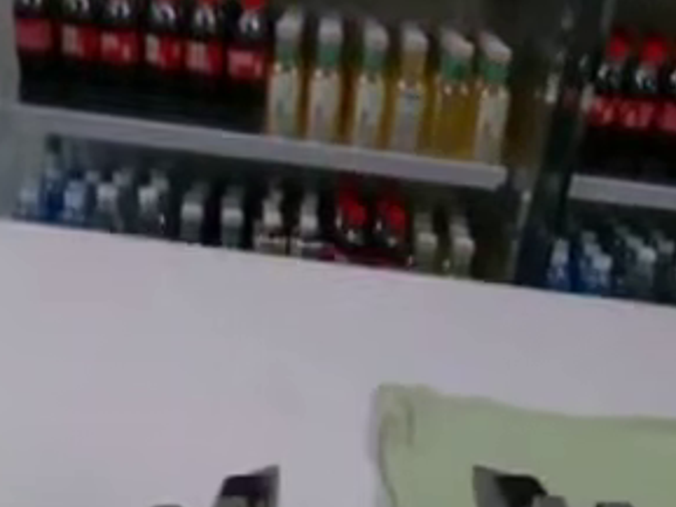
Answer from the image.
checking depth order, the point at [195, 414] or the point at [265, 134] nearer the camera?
The point at [195, 414].

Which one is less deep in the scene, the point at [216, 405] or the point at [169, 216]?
The point at [216, 405].

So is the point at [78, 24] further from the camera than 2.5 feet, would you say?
Yes.

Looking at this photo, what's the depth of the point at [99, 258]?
About 2.1 feet.

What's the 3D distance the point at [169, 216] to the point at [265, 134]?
About 0.8 feet.

